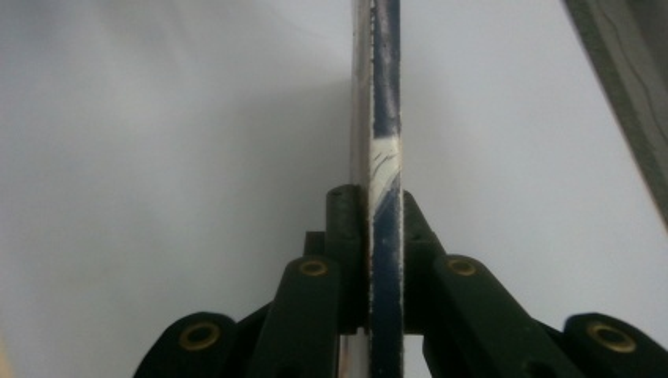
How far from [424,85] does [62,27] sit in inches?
10.28

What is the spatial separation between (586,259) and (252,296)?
0.286 m

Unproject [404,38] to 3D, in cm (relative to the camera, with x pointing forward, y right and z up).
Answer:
(28.5, 5.9, 12.5)

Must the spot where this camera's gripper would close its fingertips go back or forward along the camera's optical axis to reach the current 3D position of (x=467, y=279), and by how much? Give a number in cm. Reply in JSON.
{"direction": "back", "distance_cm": 4.6}

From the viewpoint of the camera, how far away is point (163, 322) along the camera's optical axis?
20.9 cm

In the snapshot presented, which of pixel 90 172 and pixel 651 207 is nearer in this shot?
pixel 90 172

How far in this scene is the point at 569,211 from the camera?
30.1cm

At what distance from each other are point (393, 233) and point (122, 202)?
0.206 metres

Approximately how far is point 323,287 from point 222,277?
0.173 meters

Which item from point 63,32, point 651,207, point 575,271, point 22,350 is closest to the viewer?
point 22,350

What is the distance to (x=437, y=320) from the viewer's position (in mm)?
68

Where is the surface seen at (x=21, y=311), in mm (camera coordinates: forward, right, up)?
(198, -181, -71)

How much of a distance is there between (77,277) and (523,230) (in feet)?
1.068

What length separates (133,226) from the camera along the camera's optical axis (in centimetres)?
21.2

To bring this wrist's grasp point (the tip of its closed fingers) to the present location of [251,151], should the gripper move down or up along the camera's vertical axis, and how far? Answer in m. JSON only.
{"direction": "up", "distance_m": 0.032}

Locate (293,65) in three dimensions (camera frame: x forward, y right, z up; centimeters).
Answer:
(25.8, -3.0, 9.3)

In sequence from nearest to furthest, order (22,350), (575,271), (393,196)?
(393,196) → (22,350) → (575,271)

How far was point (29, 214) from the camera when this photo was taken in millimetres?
204

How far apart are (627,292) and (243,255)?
337 mm

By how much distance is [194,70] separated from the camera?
24.0 centimetres

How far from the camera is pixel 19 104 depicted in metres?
0.211

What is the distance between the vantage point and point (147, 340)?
0.210 metres

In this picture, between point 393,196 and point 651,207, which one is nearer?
point 393,196

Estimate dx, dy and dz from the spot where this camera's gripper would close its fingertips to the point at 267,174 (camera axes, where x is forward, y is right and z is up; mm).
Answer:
(122, -54, 17)

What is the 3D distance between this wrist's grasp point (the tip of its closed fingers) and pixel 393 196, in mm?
45

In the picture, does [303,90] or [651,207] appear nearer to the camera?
[303,90]

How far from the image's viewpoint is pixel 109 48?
228 millimetres
